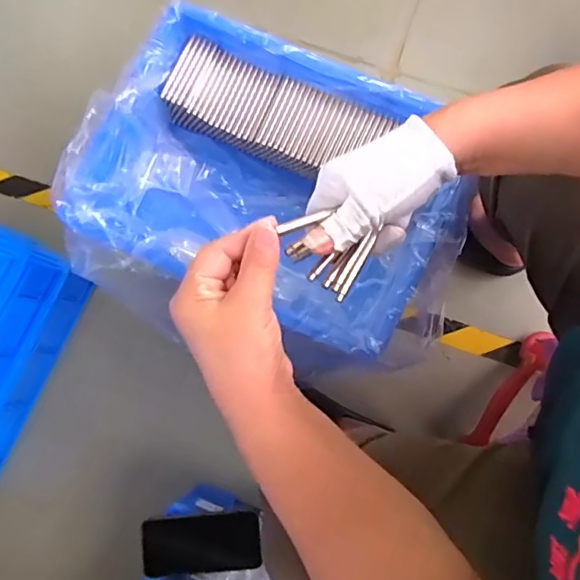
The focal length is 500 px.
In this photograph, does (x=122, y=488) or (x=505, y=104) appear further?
(x=122, y=488)

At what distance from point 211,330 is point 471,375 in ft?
2.04

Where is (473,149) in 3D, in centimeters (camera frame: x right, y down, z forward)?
(12.7, -9.7, 33.1)

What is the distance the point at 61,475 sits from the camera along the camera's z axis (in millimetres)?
910

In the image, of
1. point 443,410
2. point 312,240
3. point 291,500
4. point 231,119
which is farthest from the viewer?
point 443,410

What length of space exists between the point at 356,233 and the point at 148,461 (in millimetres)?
768

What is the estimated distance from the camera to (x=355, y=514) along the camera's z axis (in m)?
0.31

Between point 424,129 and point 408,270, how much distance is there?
0.24 m

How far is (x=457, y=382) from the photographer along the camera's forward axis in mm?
810

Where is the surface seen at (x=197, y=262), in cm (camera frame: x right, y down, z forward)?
(-5.8, -1.9, 32.7)

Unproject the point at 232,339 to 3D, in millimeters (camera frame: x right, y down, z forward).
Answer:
(-33, 29, 307)

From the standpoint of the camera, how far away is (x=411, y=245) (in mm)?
557

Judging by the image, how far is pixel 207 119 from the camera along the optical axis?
63.9 cm

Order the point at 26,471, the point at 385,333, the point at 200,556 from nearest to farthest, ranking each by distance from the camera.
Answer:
the point at 385,333, the point at 200,556, the point at 26,471

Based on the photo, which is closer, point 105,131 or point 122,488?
point 105,131

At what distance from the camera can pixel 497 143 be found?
330 millimetres

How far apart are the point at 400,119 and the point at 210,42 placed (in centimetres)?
26.1

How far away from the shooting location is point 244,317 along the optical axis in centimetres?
31.2

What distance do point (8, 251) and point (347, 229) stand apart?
55.4 centimetres

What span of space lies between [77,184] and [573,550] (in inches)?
21.85

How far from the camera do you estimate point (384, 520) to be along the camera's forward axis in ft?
1.05

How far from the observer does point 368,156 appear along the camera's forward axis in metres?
0.34

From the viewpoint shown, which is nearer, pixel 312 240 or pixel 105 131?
pixel 312 240
